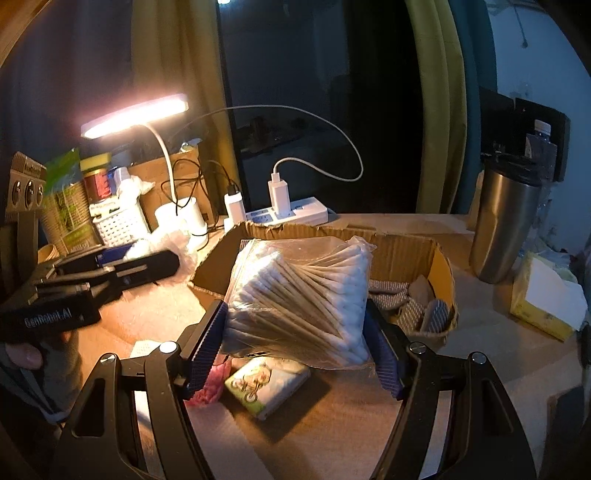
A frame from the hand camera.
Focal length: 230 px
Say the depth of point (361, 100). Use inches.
27.1 inches
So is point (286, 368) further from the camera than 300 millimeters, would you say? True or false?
False
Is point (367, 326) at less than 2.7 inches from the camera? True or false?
False
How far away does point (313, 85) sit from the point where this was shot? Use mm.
639 millimeters
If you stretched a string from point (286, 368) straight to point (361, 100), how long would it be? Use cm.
85.0 centimeters
